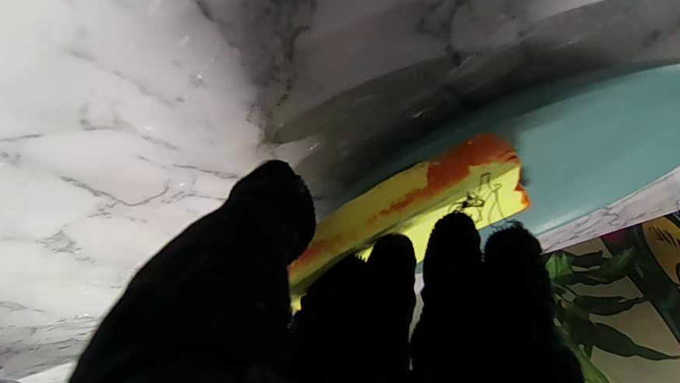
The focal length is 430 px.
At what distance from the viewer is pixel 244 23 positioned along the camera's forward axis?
0.083 m

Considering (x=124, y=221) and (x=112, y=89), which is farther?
(x=124, y=221)

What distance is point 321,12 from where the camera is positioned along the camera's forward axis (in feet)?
0.281

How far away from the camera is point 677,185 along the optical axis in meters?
0.368

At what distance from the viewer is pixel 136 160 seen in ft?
0.367

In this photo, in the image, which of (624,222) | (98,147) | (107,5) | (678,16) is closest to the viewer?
(107,5)

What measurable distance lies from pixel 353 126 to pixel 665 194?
1.296ft

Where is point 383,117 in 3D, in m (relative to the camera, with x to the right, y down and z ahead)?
(0.013, -0.022, 0.128)

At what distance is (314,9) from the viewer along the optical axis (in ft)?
0.278

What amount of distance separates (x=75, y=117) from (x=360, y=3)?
65mm

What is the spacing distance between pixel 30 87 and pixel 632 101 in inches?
6.40

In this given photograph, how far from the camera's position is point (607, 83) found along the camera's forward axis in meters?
0.110

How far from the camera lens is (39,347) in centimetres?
24.3

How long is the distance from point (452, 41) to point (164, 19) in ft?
0.217

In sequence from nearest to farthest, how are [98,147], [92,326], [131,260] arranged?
[98,147]
[131,260]
[92,326]

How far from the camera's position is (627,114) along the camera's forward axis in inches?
5.86

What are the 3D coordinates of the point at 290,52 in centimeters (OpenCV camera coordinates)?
(-1.1, -3.0, 9.3)

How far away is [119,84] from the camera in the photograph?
0.087 m

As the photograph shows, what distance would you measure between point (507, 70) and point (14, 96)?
4.75 inches

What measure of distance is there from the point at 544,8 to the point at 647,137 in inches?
4.06

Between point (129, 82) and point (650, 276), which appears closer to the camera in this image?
point (129, 82)

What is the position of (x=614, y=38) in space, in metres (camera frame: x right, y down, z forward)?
(0.081, -0.045, 0.126)

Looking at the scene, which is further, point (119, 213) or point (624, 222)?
point (624, 222)
